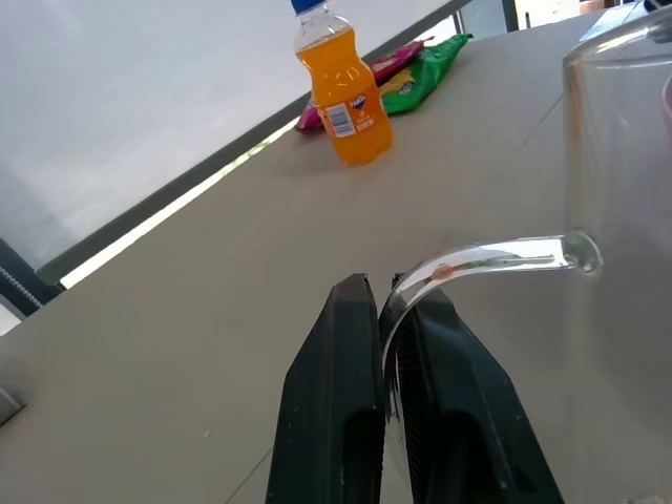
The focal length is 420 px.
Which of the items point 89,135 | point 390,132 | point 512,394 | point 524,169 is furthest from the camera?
point 89,135

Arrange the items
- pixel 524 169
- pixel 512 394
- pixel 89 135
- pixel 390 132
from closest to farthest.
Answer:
pixel 512 394 < pixel 524 169 < pixel 390 132 < pixel 89 135

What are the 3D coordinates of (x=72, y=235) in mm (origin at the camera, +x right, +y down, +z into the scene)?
(-382, -27, 594)

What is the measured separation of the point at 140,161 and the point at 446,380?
67.3cm

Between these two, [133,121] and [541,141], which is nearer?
[541,141]

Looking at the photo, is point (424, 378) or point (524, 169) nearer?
point (424, 378)

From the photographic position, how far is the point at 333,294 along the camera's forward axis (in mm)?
79

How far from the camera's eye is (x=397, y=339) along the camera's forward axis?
3.11 inches

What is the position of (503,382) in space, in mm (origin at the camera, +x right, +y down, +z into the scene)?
(26, 20, 65)

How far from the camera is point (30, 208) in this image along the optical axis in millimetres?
560

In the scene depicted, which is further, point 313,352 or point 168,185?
point 168,185

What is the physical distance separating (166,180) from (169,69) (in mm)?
168

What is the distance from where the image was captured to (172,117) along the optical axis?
0.652 m

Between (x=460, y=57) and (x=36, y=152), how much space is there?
0.594 m

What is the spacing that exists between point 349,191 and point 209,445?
24.3 centimetres

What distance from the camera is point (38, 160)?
0.556 metres

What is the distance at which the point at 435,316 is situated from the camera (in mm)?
74

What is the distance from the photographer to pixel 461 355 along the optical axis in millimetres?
68

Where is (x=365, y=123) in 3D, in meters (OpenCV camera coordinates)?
(0.026, -0.123, 0.390)

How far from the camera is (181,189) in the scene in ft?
2.204

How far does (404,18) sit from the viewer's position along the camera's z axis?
93.6cm

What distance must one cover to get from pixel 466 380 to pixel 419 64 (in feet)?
1.716

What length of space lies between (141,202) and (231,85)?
0.248 meters
